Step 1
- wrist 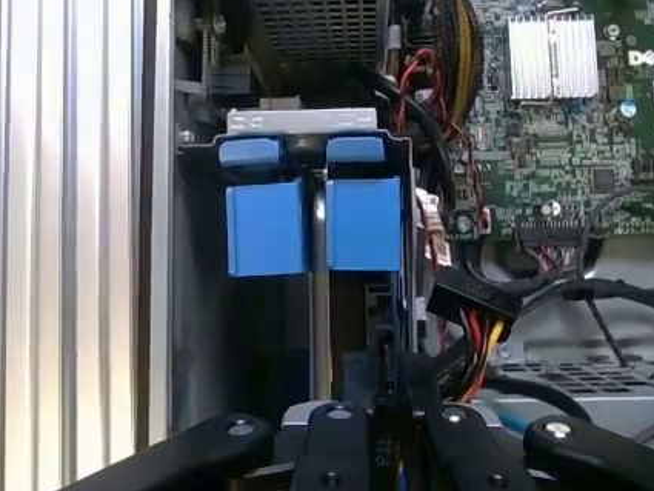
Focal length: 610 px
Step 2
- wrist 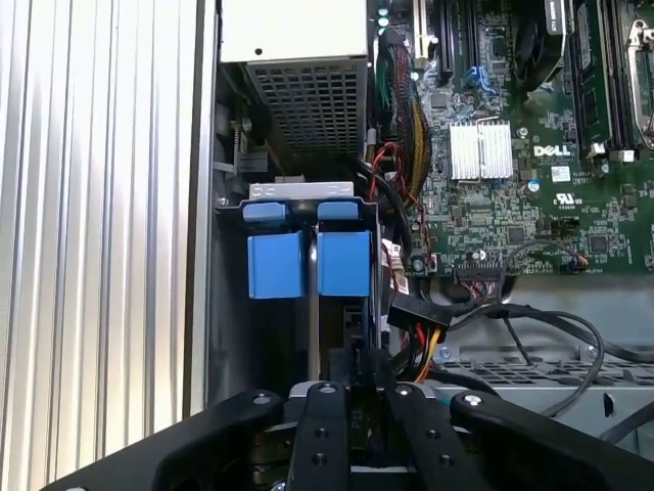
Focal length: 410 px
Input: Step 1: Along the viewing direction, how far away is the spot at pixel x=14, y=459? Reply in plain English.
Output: The depth of the spot at pixel x=14, y=459 is 344 mm.
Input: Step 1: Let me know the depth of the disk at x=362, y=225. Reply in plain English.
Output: The disk at x=362, y=225 sits 174 mm from the camera.
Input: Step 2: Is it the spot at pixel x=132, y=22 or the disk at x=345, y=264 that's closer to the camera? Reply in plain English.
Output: The spot at pixel x=132, y=22 and the disk at x=345, y=264 differ in depth, and the closer of them is the disk at x=345, y=264.
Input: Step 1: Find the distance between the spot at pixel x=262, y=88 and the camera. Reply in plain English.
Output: The spot at pixel x=262, y=88 is at a depth of 249 mm.
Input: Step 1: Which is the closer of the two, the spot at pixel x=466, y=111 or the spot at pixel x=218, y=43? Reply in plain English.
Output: Comparing how far the spot at pixel x=466, y=111 and the spot at pixel x=218, y=43 are from the camera, the nearer is the spot at pixel x=218, y=43.
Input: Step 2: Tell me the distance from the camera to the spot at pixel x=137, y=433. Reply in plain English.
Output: The camera sees the spot at pixel x=137, y=433 at a depth of 324 mm.
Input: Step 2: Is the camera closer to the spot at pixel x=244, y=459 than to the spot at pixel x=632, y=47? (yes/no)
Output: yes
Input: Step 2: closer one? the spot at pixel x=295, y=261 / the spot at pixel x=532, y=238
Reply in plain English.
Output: Between the spot at pixel x=295, y=261 and the spot at pixel x=532, y=238, the lens is nearest to the spot at pixel x=295, y=261.
